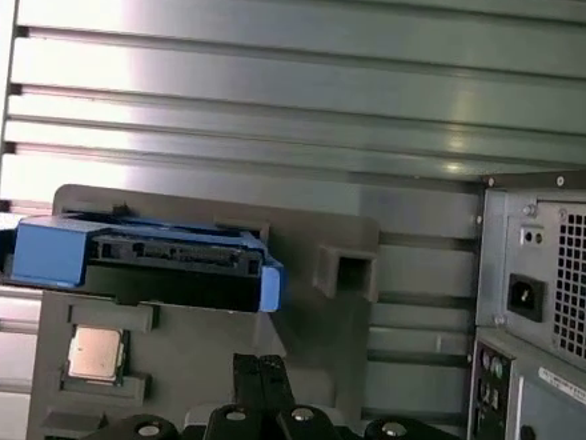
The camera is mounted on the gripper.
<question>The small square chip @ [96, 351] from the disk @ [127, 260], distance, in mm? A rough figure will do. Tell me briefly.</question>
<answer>Best guess: 163 mm.</answer>
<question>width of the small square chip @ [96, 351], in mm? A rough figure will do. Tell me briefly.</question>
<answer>The small square chip @ [96, 351]: about 34 mm.</answer>
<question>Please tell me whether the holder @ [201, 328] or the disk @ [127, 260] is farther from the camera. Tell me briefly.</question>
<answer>Looks like the holder.</answer>
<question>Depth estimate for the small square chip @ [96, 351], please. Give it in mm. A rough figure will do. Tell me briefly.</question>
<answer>The camera is 334 mm from the small square chip @ [96, 351].</answer>
